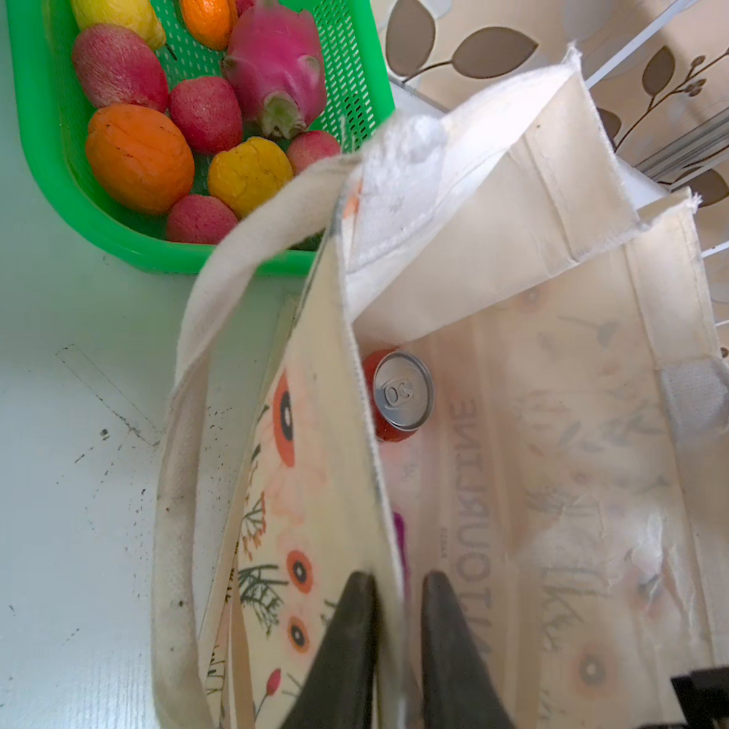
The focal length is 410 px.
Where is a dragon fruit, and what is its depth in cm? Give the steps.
Pixel: (274, 62)
Edge pixels: (226, 78), (322, 60)
Size in pixels = √((322 − 226)² + (78 − 60)²) = 98 px
Actual size ≈ 8.1 cm
Depth = focal length × actual size ÷ size in pixels = 410 × 8.1 ÷ 98 = 33.9 cm
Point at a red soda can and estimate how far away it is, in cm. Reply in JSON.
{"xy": [401, 393], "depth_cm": 28.5}
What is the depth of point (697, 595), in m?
0.207
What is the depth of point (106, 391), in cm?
28.2
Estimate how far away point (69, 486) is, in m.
0.260
